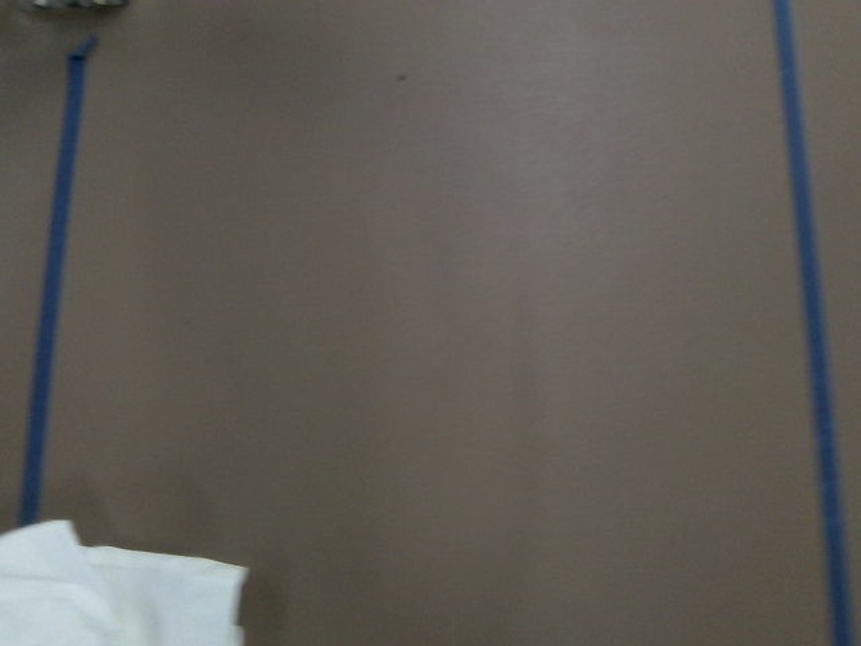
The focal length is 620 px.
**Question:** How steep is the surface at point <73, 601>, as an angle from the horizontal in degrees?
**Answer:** 1 deg

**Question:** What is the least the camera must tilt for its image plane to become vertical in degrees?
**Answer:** 79 deg

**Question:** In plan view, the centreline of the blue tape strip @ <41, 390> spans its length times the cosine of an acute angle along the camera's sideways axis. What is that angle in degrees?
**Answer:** 90 deg

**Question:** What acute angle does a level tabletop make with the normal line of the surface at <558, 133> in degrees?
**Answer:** 90 deg

